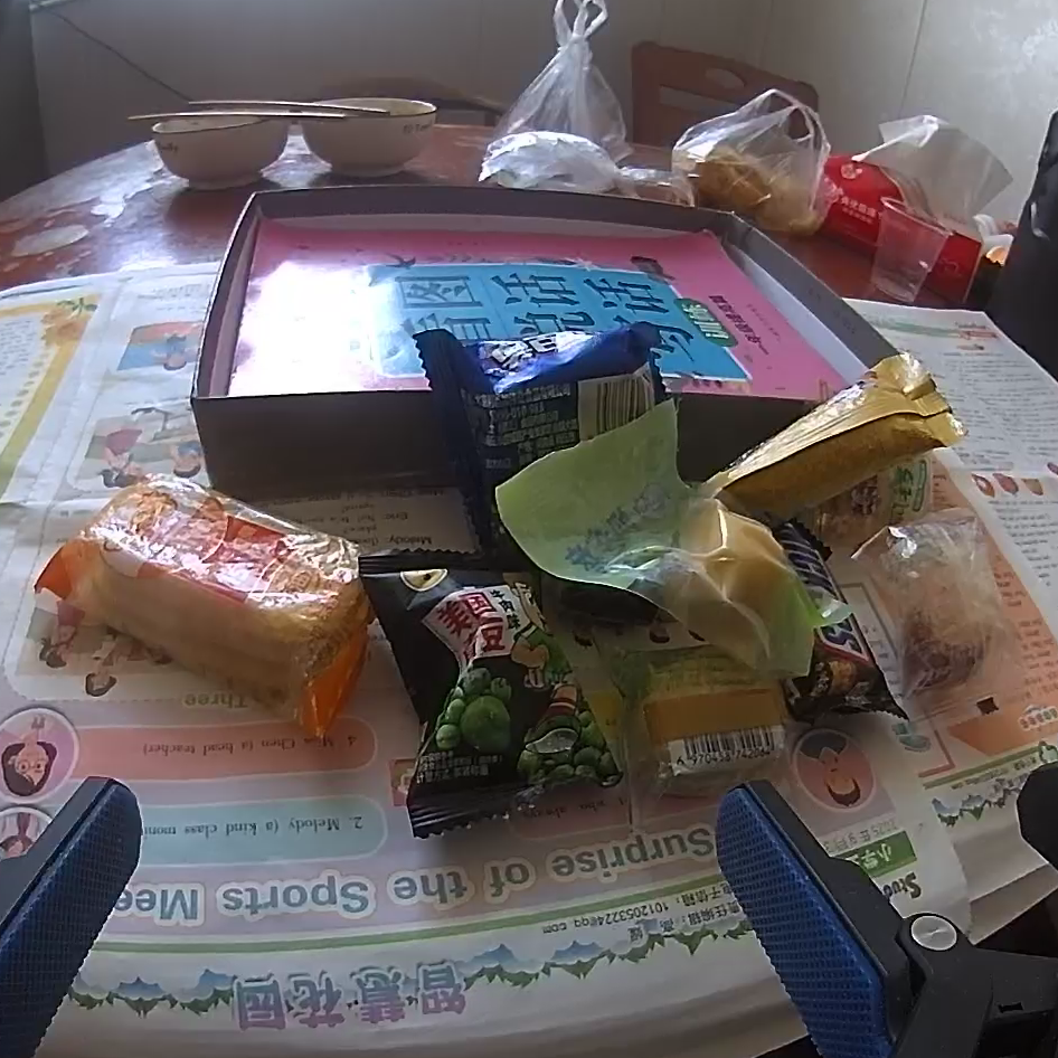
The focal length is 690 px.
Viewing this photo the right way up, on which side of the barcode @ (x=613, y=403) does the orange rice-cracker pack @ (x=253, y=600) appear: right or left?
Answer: Left.
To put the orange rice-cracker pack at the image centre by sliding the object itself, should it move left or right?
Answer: Right.
